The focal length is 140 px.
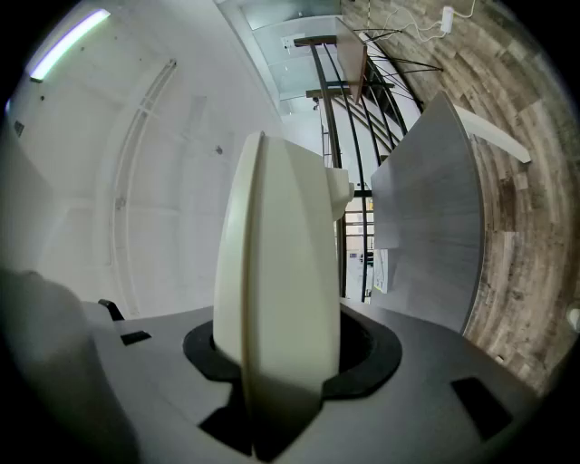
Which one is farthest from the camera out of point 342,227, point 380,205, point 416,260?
point 342,227

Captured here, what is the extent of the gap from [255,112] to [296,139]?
2142 mm

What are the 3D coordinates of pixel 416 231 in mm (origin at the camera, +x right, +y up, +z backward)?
(524, 3, -454)

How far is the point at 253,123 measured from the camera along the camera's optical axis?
3.48 meters

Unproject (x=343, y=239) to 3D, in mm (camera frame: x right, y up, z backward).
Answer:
(439, -64, -1110)

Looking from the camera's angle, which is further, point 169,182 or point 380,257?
point 169,182

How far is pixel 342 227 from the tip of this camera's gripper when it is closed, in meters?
1.09

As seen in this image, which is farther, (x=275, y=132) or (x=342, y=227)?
(x=275, y=132)

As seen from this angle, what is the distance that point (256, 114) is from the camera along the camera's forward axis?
3.15 meters

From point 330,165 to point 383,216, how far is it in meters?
6.83

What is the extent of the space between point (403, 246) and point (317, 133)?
551.2 centimetres

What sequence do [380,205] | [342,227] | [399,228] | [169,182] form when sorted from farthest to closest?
[169,182] → [342,227] → [380,205] → [399,228]

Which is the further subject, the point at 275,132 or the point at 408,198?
the point at 275,132

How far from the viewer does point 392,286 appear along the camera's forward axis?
2.132 ft

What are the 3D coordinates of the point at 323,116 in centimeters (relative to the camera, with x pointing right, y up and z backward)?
(78.0, 274.4, -262.4)

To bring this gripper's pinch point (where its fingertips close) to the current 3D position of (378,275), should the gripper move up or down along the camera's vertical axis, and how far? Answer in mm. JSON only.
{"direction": "down", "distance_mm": 254}

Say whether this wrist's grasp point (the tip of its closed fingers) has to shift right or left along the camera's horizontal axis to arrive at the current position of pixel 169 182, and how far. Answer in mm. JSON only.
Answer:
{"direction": "left", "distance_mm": 2213}

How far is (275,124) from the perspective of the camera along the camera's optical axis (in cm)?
366.6

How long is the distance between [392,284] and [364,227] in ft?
1.91

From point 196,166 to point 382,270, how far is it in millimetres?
3635

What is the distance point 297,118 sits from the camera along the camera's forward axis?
3.81 meters

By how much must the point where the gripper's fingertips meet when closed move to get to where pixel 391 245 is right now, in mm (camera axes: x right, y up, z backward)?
(591, -23, -588)

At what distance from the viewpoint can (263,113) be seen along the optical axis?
3.16m

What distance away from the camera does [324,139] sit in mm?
4690

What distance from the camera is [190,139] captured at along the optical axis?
7.290 feet

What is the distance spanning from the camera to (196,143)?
2.39 metres

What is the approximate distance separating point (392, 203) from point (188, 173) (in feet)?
11.01
